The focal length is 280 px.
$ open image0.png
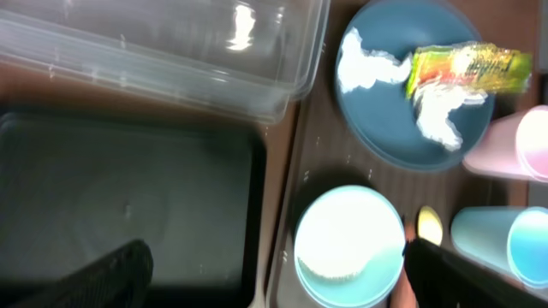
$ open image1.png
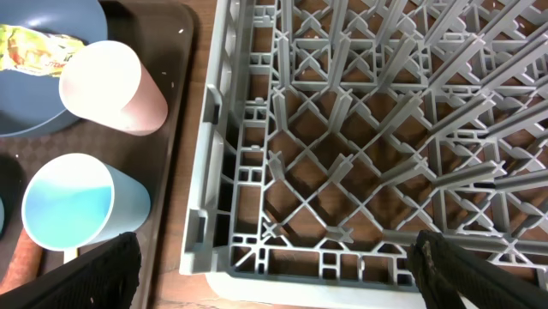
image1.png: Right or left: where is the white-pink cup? left
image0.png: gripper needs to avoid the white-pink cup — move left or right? left
